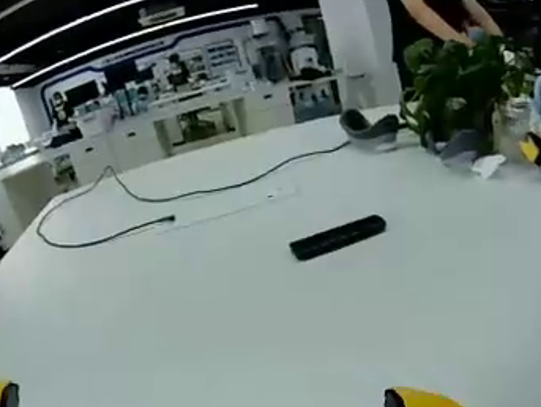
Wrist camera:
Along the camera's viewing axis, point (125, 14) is 3.66 metres out.
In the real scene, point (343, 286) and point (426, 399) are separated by 0.30 metres, point to point.
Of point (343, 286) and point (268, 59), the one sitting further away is point (268, 59).
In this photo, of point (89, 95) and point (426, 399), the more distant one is point (89, 95).
